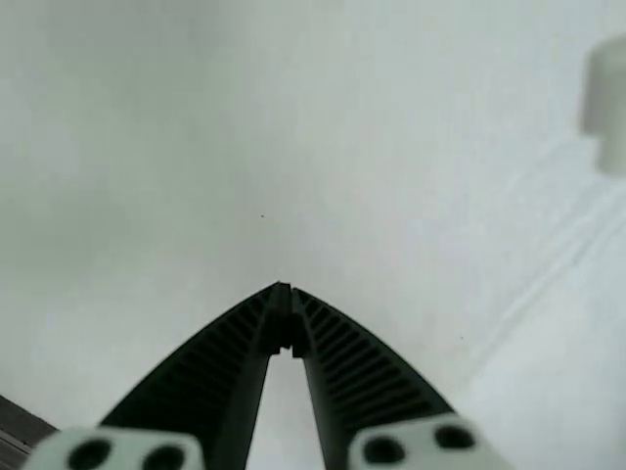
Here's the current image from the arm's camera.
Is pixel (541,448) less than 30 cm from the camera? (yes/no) yes
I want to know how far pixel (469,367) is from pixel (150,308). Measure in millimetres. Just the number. 162
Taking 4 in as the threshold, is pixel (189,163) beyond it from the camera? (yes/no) yes
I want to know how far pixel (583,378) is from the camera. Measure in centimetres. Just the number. 21.9
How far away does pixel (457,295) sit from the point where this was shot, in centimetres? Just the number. 21.0
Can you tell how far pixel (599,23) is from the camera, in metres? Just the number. 0.175
